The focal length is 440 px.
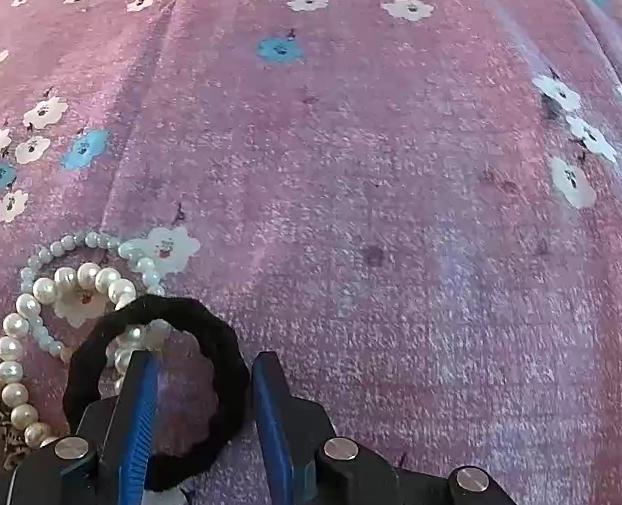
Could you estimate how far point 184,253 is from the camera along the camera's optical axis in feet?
0.495

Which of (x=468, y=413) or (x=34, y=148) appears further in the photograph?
(x=34, y=148)

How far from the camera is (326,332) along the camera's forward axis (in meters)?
0.134

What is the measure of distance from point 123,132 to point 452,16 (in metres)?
0.180

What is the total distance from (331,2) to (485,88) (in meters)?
0.099

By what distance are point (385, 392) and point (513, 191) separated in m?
0.087

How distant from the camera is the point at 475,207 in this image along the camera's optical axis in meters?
0.151

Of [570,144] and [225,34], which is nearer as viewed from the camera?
[570,144]

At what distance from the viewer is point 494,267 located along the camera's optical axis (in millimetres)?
140

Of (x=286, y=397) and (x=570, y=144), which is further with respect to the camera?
(x=570, y=144)

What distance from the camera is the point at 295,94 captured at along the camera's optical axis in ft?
0.600

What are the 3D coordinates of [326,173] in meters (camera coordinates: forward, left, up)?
(0.162, -0.006, 0.029)

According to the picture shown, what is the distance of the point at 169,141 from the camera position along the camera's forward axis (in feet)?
0.579

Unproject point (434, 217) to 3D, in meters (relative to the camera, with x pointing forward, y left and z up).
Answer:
(0.150, -0.044, 0.012)

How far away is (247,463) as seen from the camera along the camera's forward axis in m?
0.117

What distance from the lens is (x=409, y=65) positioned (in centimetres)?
18.7

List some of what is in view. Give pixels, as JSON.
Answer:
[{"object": "black hair tie", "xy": [208, 320]}, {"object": "pearl bracelet", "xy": [14, 350]}]

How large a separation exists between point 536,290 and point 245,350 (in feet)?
0.324
